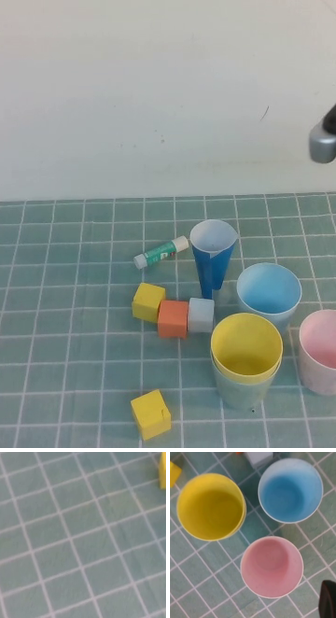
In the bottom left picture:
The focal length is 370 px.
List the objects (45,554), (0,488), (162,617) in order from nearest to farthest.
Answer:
(162,617) < (45,554) < (0,488)

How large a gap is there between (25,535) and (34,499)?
53mm

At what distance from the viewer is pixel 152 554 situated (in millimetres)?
442

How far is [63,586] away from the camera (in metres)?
0.435

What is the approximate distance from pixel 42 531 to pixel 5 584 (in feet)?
0.260

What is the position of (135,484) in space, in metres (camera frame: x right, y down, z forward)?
(0.069, -0.067, 0.490)

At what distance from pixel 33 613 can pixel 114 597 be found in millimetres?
93

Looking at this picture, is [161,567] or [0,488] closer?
[161,567]

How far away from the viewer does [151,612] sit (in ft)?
1.351

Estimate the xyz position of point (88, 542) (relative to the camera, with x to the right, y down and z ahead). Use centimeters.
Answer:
(0.7, 0.9, 45.8)

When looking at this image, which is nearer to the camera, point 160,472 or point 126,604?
point 126,604

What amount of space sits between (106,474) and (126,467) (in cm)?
2.9

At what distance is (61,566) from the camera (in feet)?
1.467

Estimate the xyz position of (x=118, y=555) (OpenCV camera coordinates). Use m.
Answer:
(0.042, 0.025, 0.446)

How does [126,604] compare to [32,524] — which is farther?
[32,524]

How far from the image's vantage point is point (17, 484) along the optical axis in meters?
0.509

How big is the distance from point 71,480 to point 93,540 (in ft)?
0.316

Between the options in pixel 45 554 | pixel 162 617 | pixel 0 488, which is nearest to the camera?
pixel 162 617

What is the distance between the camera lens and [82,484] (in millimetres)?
498

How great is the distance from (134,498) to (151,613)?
0.494 ft

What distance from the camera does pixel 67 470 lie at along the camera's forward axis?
1.680 ft

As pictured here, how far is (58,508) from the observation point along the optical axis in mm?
485

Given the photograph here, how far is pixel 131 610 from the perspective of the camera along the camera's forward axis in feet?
1.362
